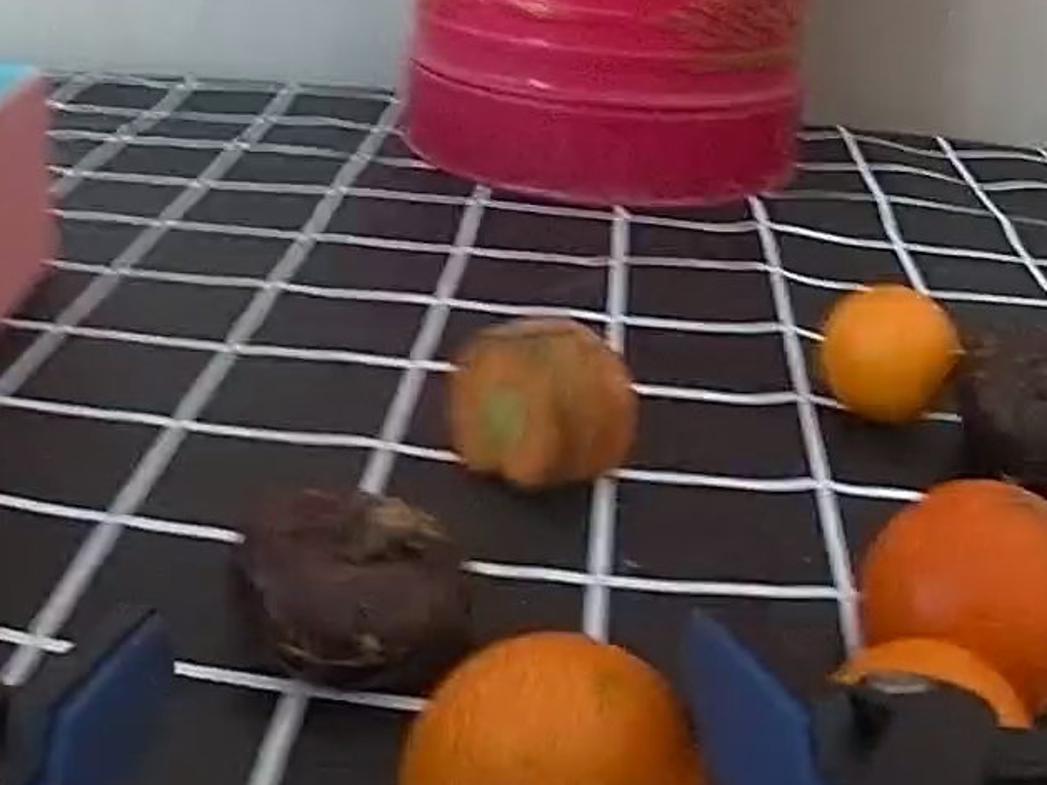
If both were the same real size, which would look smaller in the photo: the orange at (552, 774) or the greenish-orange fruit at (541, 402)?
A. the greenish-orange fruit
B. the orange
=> A. the greenish-orange fruit
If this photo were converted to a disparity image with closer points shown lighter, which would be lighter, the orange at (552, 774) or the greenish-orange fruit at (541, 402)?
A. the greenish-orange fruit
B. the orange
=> B. the orange
